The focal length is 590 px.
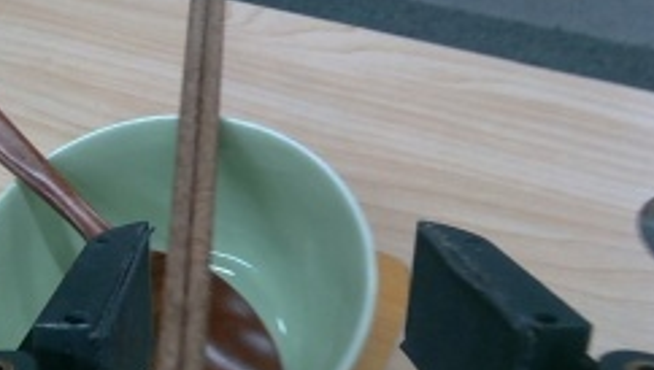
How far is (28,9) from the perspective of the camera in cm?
35.6

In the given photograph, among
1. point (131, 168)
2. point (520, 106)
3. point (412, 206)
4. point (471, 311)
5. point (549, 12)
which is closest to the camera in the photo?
point (471, 311)

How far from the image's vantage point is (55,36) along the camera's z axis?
33.8 centimetres

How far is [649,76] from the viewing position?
1.259 meters

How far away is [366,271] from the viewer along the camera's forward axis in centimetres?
16.5

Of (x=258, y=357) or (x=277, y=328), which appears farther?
(x=277, y=328)

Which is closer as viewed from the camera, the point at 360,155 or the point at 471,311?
the point at 471,311

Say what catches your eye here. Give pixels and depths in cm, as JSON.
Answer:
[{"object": "green bowl", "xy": [295, 230], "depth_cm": 20.4}]

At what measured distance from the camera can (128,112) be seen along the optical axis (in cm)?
29.9

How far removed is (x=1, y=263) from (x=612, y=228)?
0.239 metres

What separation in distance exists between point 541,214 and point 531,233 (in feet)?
0.039

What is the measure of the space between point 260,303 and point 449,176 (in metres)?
0.112

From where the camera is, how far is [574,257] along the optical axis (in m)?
0.254

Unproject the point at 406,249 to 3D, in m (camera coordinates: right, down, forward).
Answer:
(0.032, 0.027, 0.252)

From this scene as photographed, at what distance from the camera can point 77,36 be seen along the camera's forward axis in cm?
33.8

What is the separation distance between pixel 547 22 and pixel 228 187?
129.8 centimetres

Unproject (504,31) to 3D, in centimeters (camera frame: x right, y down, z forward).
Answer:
(36.4, -32.2, 134.3)

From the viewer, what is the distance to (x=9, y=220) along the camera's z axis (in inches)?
6.89
